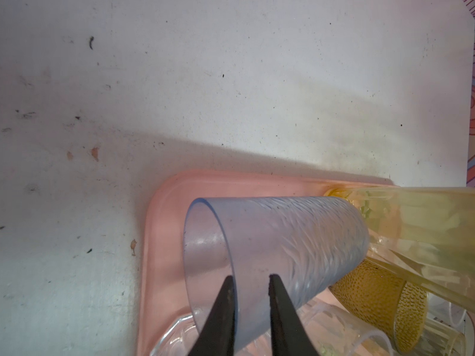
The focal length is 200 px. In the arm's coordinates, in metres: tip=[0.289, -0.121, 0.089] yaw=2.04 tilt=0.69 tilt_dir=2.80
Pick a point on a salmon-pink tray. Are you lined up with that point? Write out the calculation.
Salmon-pink tray: pixel (164, 306)
Where the gripper would land if it went straight down: (198, 240)
Gap right in the image ≈ -0.027 m
Gap up in the image ≈ -0.041 m
Image right, in the arm's axes = (cos(yaw), sin(yaw)) = (cos(2.04), sin(2.04)) = (-0.452, 0.892)
Image up, in the arm's axes = (-sin(yaw), cos(yaw)) = (-0.892, -0.452)
Move = gap right · image right + gap up · image up = -0.027 · (-0.452, 0.892) + (-0.041) · (-0.892, -0.452) = (0.049, -0.006) m
New position = tip + move = (0.289, -0.121) + (0.049, -0.006) = (0.338, -0.127) m
Distance to move = √(0.049² + (-0.006)²) = 0.049 m
Lined up (within 0.02 m)? 0.049 ≥ 0.02, so no
